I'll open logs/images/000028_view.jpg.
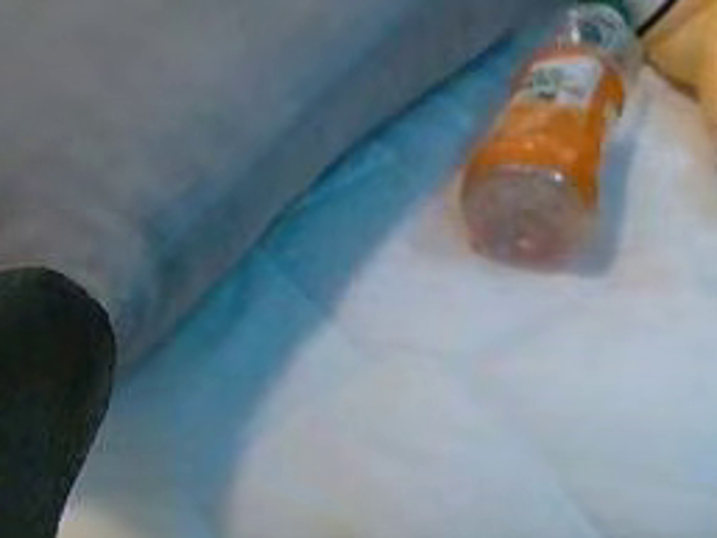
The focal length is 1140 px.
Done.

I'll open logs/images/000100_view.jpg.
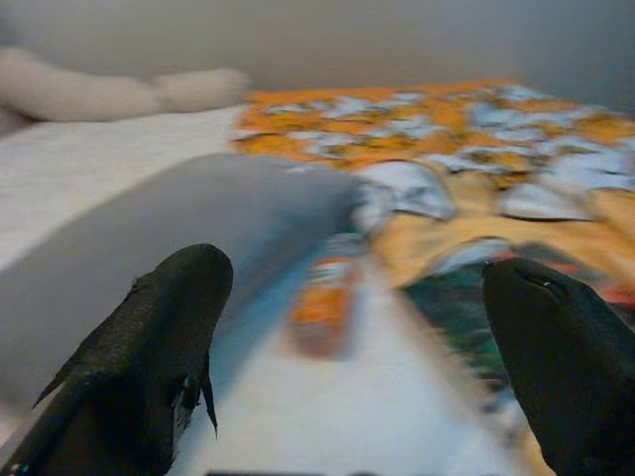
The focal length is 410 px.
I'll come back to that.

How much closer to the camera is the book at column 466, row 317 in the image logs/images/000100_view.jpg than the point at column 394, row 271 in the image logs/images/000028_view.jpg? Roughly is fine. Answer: 9 centimetres
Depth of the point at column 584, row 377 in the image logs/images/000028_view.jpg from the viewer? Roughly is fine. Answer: 42 centimetres
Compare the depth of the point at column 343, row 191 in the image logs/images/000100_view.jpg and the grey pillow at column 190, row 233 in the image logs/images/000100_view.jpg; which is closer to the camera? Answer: The grey pillow at column 190, row 233 in the image logs/images/000100_view.jpg
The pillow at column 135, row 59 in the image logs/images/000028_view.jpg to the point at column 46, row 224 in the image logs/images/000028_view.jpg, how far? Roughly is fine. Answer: 7 centimetres
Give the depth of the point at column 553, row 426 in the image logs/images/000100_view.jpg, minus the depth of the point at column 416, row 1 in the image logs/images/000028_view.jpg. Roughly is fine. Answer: -41 centimetres
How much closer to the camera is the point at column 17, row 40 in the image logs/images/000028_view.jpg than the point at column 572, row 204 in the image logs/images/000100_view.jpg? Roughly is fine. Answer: 10 centimetres
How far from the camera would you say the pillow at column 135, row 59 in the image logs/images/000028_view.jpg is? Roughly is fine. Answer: 39 centimetres
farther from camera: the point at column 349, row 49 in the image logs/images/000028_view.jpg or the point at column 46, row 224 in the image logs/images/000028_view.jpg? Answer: The point at column 349, row 49 in the image logs/images/000028_view.jpg
